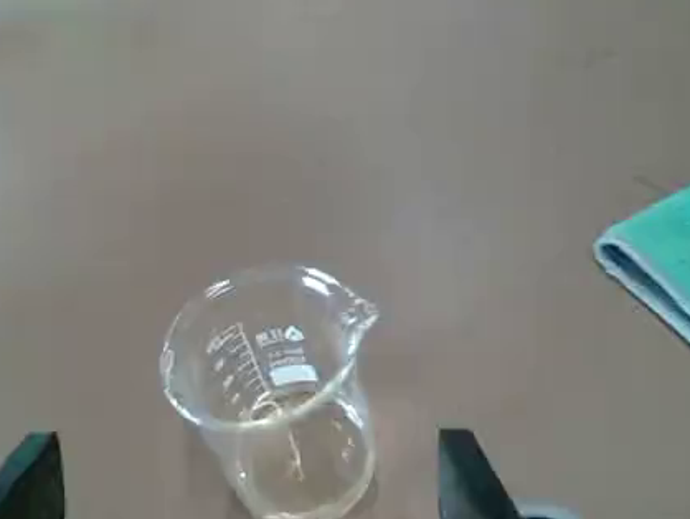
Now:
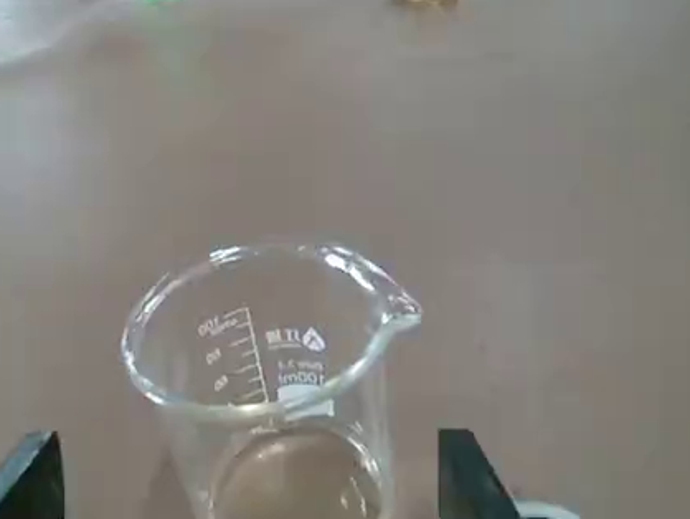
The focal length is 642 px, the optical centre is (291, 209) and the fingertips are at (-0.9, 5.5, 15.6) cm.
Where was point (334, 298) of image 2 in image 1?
[304, 304]
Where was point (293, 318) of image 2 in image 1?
[275, 322]
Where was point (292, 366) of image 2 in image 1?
[279, 355]
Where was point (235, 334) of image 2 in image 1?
[232, 344]
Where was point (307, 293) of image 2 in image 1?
[284, 303]
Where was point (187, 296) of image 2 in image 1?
[194, 330]
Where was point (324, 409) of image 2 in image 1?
[307, 376]
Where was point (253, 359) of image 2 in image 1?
[248, 357]
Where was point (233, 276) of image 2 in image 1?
[226, 303]
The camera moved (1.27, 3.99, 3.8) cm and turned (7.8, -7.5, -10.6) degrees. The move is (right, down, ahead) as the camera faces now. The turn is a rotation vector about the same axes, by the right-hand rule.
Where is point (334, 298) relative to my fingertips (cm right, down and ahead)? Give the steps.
Match in image 1: (304, 304)
Lens distortion: small
Without the rotation = (304, 304) rotated by (-7.8, 7.5, 10.6) degrees = (363, 405)
Shift in y = 405 − 298 = 107 px
Pixels from centre = 405 − 209 = 196 px
Depth = (focal length × move down − pixels from centre × move ahead) / shift = (642 × 3.99 − 196 × 3.8) / 107 = (2561.58 − 744.8) / 107 = 1816.78 / 107 = 17.0 cm
Right of the camera = (x − centre x) × depth / focal length = (334 − 291) × 17.0 / 642 = 1.1 cm
Down from the camera = (y − centre y) × depth / focal length = (298 − 209) × 17.0 / 642 = 2.4 cm
Offset = (right, down, depth) − fingertips = (1.1, 2.4, 17.0) − (-0.9, 5.5, 15.6) = (2.0, -3.1, 1.4) cm
Between the fingers? no
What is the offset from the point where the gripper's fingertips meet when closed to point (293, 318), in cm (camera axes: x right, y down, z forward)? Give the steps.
Match in image 1: (275, 322)
Lens distortion: small
Without the rotation = (275, 322) rotated by (-7.8, 7.5, 10.6) degrees = (330, 418)
Shift in y = 418 − 318 = 100 px
Pixels from centre = 418 − 209 = 209 px
Depth = (focal length × move down − pixels from centre × move ahead) / shift = (642 × 3.99 − 209 × 3.8) / 100 = (2561.58 − 794.2) / 100 = 1767.38 / 100 = 17.7 cm
Right of the camera = (x − centre x) × depth / focal length = (293 − 291) × 17.7 / 642 = 0.1 cm
Down from the camera = (y − centre y) × depth / focal length = (318 − 209) × 17.7 / 642 = 3.0 cm
Offset = (right, down, depth) − fingertips = (0.1, 3.0, 17.7) − (-0.9, 5.5, 15.6) = (1.0, -2.5, 2.1) cm
Between the fingers? no
